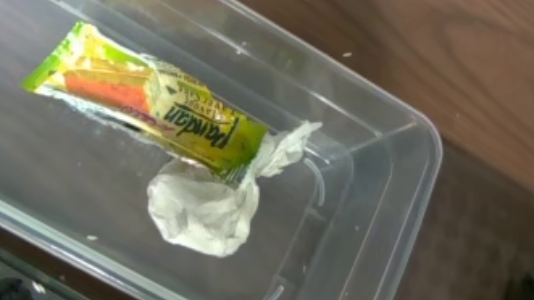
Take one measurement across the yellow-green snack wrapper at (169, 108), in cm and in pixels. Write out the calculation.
Actual size: about 13.3 cm
Endpoints: (52, 53), (256, 149)
Apparent size = sqrt((256 - 52)^2 + (149 - 53)^2) = 225 px
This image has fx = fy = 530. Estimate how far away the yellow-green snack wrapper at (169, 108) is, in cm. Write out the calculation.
Distance from the camera = focal length * actual size / apparent size = 530 * 13.3 / 225 = 31.3 cm
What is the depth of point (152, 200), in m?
0.280
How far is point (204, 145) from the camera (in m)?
0.289
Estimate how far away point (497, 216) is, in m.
0.371
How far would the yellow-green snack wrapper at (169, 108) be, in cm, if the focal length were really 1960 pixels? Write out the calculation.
Distance from the camera = focal length * actual size / apparent size = 1960 * 13.3 / 225 = 115.9 cm
